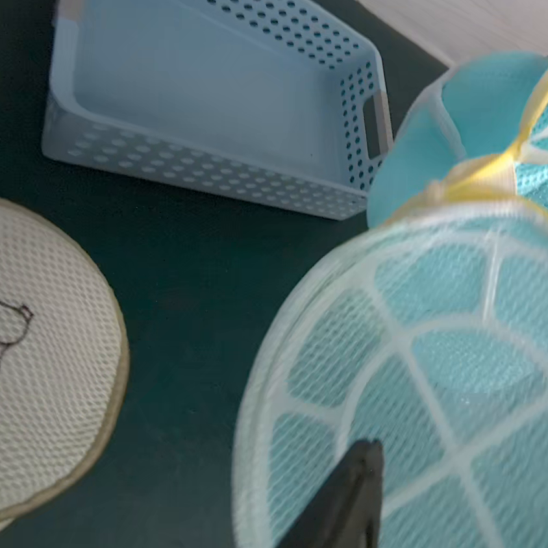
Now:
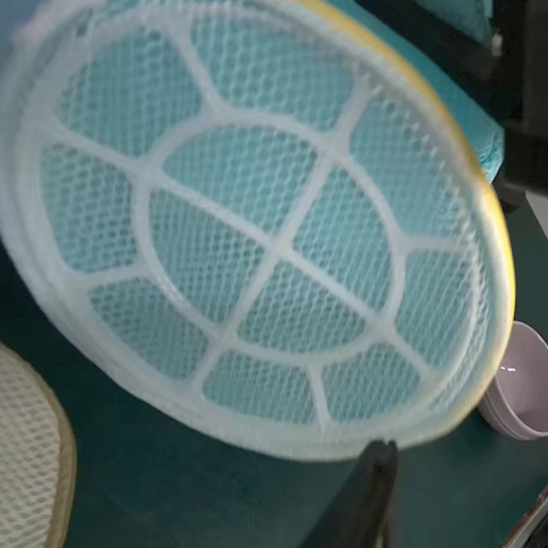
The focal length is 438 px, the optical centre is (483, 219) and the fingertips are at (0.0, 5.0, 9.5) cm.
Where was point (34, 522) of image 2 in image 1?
[95, 411]
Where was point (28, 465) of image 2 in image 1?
[97, 367]
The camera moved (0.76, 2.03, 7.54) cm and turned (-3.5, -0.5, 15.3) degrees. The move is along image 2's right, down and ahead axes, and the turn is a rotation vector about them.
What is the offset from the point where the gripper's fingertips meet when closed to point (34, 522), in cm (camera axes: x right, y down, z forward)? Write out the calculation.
Same point in image 1: (95, 411)
Lens distortion: small
With the camera's turn undone = (95, 411) rotated by (3.5, 0.5, -15.3) degrees = (172, 469)
Disparity in x = 172 - 34 = 138 px
Pixels from centre = 172 - 483 = -311 px
Depth = (focal length * move right - pixels from centre * move ahead) / disparity = (438 * 0.76 - (-311) * 7.54) / 138 = (332.88 - (-2344.94)) / 138 = 2677.82 / 138 = 19.4 cm
Right of the camera ~ -19.9 cm
Down from the camera ~ 12.7 cm
Offset = (right, down, depth) - fingertips = (-19.9, 12.7, 19.4) - (0.0, 5.0, 9.5) = (-19.9, 7.7, 9.9) cm
Between the fingers? no
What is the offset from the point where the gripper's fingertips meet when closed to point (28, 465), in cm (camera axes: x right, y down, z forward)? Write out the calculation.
Same point in image 1: (97, 367)
Lens distortion: small
With the camera's turn undone = (97, 367) rotated by (3.5, 0.5, -15.3) degrees = (161, 429)
Disparity in x = 161 - 28 = 133 px
Pixels from centre = 161 - 483 = -322 px
Depth = (focal length * move right - pixels from centre * move ahead) / disparity = (438 * 0.76 - (-322) * 7.54) / 133 = (332.88 - (-2427.88)) / 133 = 2760.76 / 133 = 20.8 cm
Right of the camera ~ -21.7 cm
Down from the camera ~ 11.0 cm
Offset = (right, down, depth) - fingertips = (-21.7, 11.0, 20.8) - (0.0, 5.0, 9.5) = (-21.7, 6.0, 11.3) cm
Between the fingers? no
